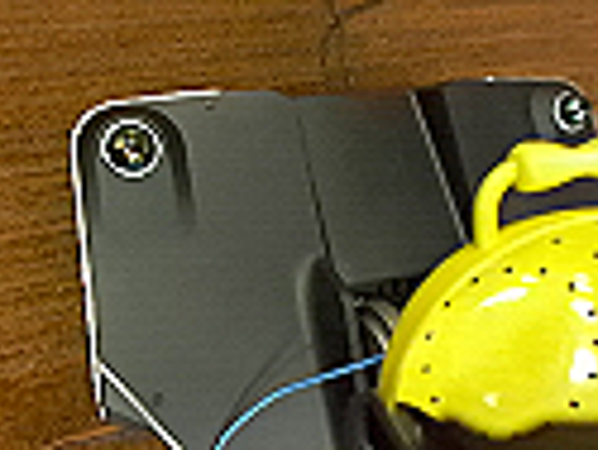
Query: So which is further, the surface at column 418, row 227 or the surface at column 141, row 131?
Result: The surface at column 418, row 227.
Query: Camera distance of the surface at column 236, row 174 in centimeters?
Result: 44.3 cm.
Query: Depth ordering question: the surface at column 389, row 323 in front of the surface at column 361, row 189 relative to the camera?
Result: Yes.
